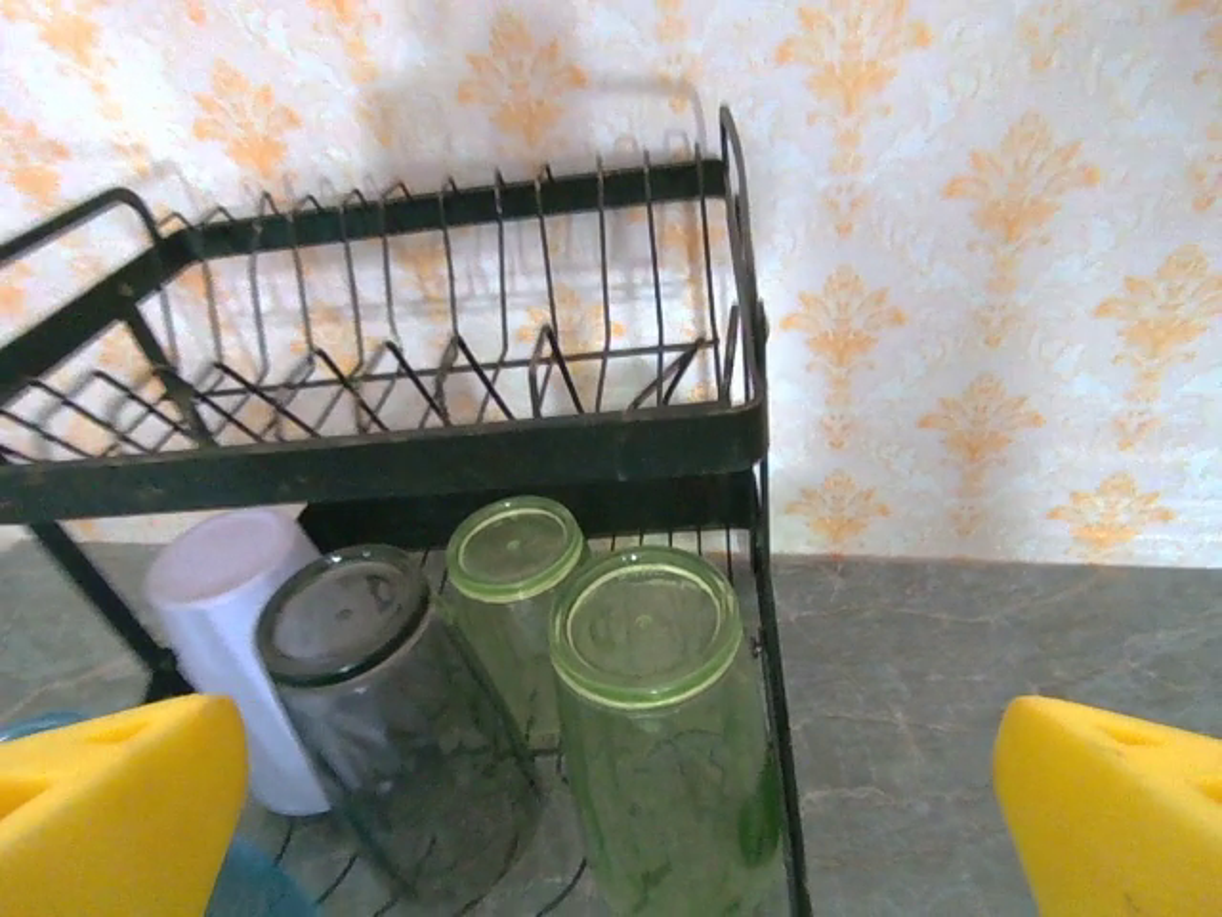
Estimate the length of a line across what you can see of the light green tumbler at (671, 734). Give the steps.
Real span ≈ 6.8 cm
Endpoints: (566, 756), (764, 716)
Span in the image = √((764 − 566)² + (756 − 716)²) = 202 px
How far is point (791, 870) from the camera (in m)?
0.263
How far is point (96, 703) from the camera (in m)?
0.453
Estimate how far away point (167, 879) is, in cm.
7.9
